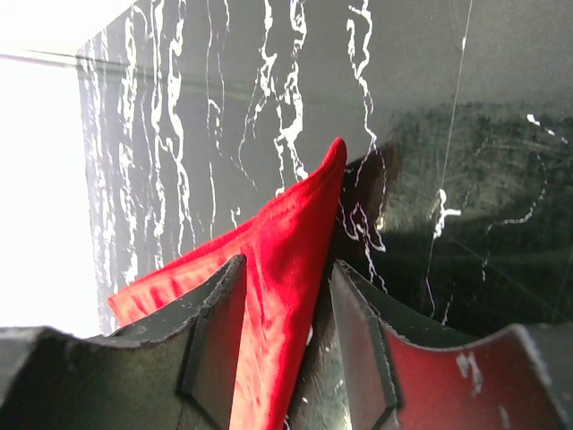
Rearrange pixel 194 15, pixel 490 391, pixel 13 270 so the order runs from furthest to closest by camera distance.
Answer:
pixel 13 270 > pixel 194 15 > pixel 490 391

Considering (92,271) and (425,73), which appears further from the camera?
(92,271)

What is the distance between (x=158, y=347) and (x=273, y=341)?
0.115 metres

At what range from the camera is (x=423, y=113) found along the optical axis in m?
0.114

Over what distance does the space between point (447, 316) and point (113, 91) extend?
0.412 metres

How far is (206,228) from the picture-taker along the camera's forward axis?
247 millimetres

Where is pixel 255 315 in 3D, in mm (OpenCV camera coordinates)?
(-18, 51, 186)

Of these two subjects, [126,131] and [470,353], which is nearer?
[470,353]

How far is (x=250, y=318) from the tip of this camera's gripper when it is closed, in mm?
59

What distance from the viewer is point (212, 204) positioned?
0.772 ft

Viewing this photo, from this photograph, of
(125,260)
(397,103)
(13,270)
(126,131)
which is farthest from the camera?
(13,270)

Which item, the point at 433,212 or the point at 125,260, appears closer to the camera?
the point at 433,212

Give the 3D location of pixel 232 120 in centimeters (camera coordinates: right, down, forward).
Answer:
(-3.4, -5.8, 20.6)

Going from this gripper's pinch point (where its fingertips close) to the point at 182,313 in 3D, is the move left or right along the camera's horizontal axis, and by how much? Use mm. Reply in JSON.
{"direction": "left", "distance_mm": 25}

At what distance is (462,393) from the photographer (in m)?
0.044

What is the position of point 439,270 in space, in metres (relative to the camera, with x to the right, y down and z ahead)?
(0.050, 0.017, 0.117)

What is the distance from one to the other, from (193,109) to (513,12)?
0.197m

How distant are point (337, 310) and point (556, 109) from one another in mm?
91

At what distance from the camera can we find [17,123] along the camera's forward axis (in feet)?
1.786

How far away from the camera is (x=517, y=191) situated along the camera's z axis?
0.096 meters

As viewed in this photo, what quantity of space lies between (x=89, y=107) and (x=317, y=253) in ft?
1.603

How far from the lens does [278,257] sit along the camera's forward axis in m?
0.144

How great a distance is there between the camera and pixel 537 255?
0.308ft

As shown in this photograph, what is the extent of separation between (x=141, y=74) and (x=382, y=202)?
0.921 ft

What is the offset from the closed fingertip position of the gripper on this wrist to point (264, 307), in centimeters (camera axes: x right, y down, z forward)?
(-1.0, 2.2, 1.3)

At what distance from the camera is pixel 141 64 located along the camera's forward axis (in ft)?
1.028

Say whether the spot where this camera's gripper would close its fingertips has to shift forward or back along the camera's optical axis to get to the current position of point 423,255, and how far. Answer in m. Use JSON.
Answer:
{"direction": "back", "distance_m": 0.029}
